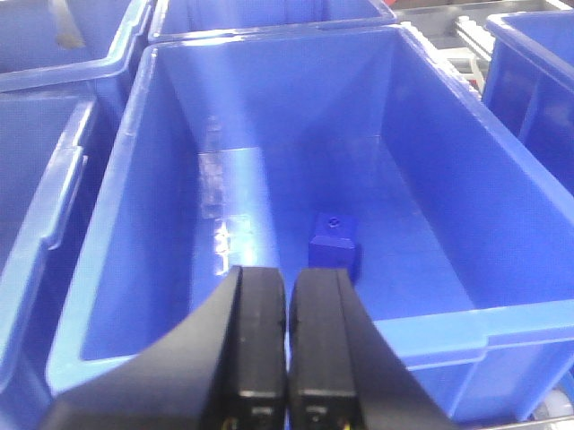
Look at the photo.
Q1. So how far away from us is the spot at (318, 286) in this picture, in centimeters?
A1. 10.8 centimeters.

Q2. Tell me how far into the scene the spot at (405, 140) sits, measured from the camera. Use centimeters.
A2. 59.4 centimeters.

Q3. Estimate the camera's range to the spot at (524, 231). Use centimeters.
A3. 36.0 centimeters.

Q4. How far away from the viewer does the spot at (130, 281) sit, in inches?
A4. 13.4 inches.

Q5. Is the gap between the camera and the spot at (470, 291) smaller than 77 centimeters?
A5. Yes.

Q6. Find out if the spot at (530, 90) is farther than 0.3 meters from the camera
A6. Yes.

